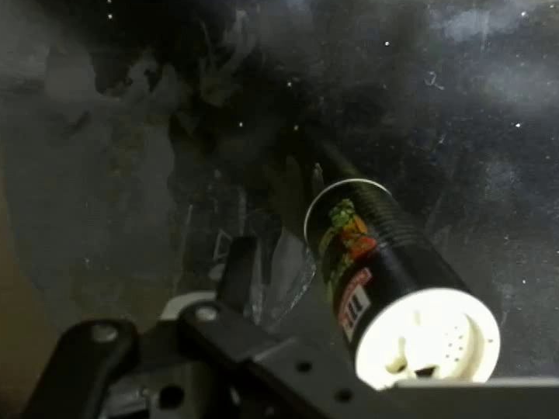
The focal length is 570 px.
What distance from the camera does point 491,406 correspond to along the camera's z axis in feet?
0.298

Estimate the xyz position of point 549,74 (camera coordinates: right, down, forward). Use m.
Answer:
(0.106, -0.053, 0.216)

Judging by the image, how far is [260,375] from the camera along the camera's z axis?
0.091 metres

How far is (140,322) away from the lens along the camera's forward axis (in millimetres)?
230

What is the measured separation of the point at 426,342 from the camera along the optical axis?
0.155m

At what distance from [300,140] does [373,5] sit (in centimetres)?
5.4

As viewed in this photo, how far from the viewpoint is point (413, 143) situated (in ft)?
0.717

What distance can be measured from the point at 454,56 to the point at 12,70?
15.2 cm

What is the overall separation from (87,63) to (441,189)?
0.461 feet

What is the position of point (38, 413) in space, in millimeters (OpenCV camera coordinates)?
(-37, 31, 91)

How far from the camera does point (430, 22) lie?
0.658 ft

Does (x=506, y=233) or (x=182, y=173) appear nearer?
(x=182, y=173)

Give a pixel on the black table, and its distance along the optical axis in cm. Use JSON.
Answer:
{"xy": [42, 214], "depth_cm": 20.5}

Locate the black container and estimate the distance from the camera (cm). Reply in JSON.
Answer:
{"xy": [390, 257], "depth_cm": 16.5}

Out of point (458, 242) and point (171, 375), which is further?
point (458, 242)

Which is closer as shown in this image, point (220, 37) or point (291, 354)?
point (291, 354)

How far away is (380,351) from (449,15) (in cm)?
12.3

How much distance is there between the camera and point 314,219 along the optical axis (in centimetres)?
21.2

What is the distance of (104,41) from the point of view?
18.5 centimetres
